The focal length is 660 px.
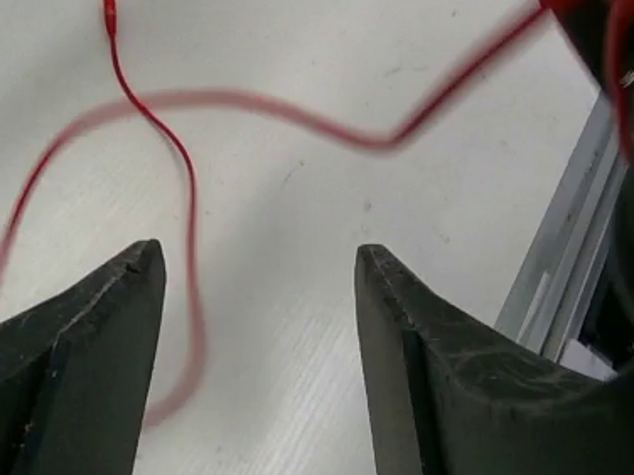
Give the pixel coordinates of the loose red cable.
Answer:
(193, 194)

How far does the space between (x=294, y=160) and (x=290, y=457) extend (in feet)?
0.54

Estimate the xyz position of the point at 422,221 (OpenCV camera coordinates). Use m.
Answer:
(0.066, -0.011, 0.419)

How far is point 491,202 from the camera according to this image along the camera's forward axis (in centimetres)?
44.5

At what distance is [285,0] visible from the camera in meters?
0.43

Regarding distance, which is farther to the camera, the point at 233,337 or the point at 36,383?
the point at 233,337

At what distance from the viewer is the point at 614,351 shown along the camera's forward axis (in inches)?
17.43

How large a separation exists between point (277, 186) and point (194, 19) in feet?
0.39

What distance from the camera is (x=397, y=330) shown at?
3.75 inches

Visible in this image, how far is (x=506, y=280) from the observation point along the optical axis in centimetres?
43.2

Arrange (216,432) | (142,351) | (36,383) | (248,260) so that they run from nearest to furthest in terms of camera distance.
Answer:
1. (36,383)
2. (142,351)
3. (216,432)
4. (248,260)

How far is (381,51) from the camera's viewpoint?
44.8cm

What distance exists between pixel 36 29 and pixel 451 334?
13.50 inches

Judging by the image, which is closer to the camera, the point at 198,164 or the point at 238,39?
the point at 198,164

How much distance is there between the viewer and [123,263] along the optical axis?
127 millimetres

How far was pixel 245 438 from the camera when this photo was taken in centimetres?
34.0

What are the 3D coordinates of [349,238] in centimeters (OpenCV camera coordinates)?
(1.9, 0.0, 39.6)

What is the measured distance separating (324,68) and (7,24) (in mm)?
193
